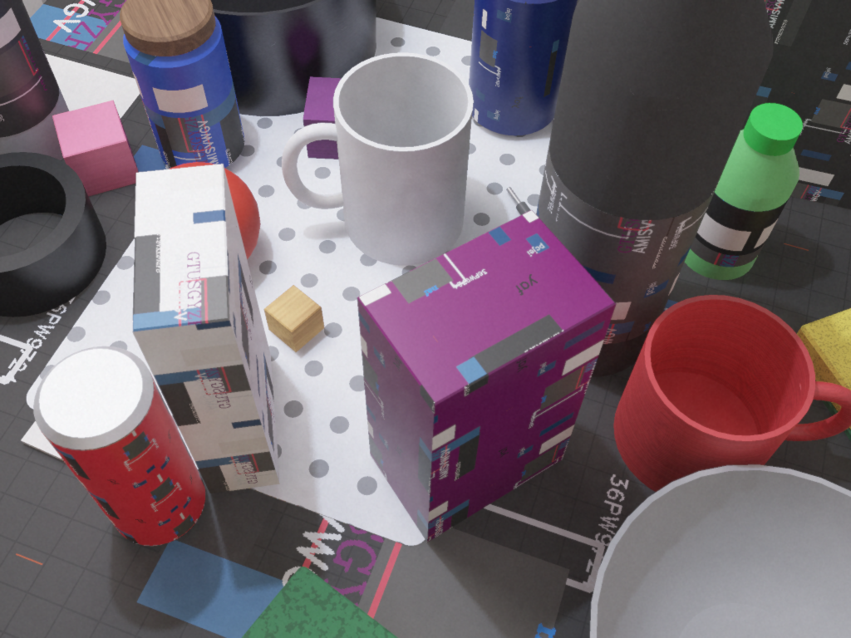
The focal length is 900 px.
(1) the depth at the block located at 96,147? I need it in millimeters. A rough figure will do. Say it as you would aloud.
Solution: six hundred nine millimetres
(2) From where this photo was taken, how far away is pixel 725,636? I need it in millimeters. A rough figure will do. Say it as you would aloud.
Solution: four hundred seventy-seven millimetres
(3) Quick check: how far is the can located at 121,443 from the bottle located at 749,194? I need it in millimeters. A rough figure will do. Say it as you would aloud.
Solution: three hundred eighty-one millimetres
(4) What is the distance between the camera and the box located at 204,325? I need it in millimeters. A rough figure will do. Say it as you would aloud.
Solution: three hundred seventy-six millimetres
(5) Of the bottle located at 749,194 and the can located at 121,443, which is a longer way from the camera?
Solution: the bottle
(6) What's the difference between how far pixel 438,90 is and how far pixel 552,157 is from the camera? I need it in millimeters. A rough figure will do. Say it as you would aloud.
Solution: one hundred twenty-three millimetres
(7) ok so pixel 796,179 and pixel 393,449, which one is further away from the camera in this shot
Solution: pixel 796,179
